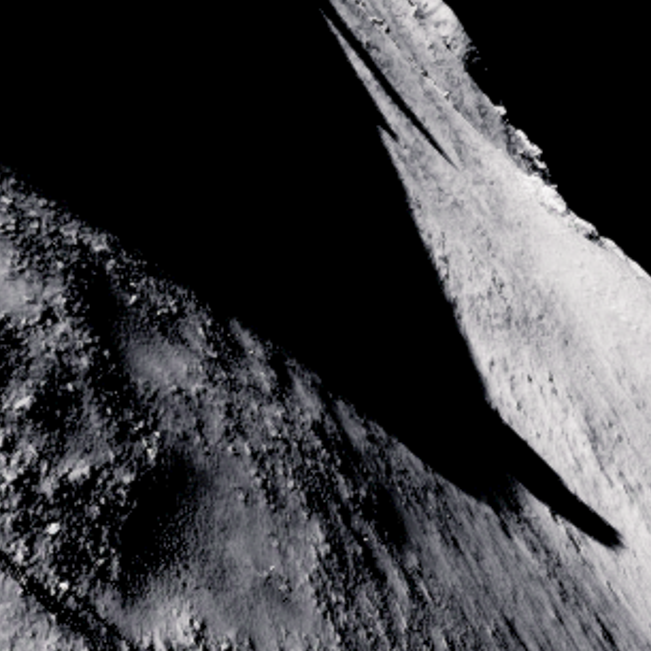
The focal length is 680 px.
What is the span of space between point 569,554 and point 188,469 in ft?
70.1

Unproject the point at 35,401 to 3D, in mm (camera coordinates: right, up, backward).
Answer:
(-1383, -365, -3301)

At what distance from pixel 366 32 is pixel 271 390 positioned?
75.9 meters

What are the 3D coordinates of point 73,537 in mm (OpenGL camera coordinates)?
(-1068, -904, -2923)

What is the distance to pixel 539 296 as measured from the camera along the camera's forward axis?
55.5 metres

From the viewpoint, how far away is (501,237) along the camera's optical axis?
6332 cm

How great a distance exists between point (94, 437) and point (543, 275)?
6515cm

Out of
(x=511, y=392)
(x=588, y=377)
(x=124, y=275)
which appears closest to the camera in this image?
(x=124, y=275)

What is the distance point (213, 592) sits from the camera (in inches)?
135

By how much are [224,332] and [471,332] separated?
30836mm

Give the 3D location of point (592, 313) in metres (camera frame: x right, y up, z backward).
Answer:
(25.91, 1.07, -65.01)

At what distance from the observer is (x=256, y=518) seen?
4.41 m

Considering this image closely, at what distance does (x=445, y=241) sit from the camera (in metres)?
43.9

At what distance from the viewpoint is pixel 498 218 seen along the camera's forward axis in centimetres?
6904

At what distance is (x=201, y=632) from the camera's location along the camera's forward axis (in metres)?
3.14

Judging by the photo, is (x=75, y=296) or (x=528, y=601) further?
(x=528, y=601)

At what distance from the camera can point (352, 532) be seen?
5.83 m

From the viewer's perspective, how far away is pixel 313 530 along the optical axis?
16.8 ft

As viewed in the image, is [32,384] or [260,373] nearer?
[32,384]

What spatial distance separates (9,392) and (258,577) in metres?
1.72

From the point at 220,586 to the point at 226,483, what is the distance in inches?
36.4

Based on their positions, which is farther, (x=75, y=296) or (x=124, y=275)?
(x=124, y=275)

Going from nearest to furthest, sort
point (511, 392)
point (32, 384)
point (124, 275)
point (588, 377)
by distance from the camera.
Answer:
point (32, 384)
point (124, 275)
point (511, 392)
point (588, 377)
